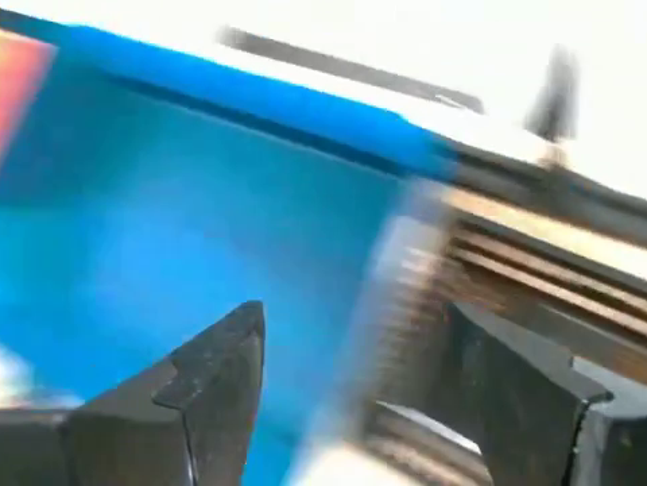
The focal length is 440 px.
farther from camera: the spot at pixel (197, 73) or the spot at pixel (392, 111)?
The spot at pixel (197, 73)
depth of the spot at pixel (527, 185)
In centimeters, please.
About 21.8cm
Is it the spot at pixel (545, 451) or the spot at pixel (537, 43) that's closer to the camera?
The spot at pixel (545, 451)
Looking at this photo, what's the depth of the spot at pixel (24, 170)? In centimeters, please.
About 28.1cm
